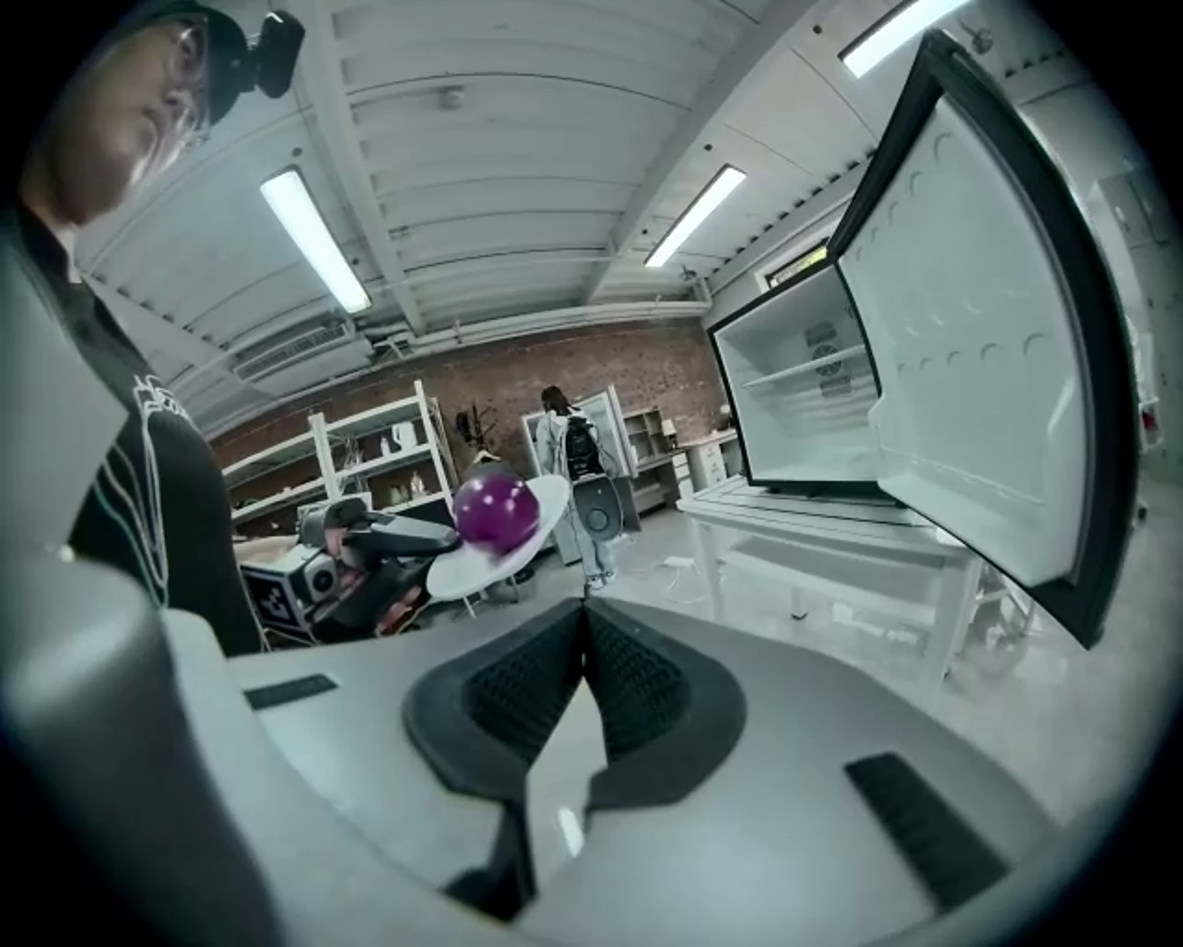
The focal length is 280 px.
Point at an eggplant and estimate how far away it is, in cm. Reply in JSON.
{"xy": [490, 509], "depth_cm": 13.6}
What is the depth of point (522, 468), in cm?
309.9
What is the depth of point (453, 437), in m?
2.891
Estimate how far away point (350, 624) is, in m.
0.168
